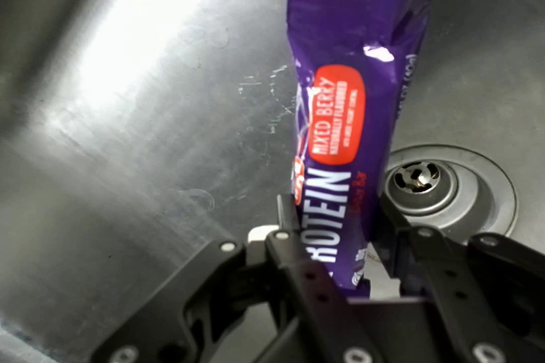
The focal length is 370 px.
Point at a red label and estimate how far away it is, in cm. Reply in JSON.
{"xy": [336, 115], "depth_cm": 12.5}
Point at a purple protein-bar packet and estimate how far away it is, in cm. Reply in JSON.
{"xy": [355, 37], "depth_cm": 11.3}
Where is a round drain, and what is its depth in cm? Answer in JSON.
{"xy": [449, 188], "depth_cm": 27.7}
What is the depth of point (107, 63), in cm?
23.8
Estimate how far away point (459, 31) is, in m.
0.194
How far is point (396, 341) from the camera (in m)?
0.082
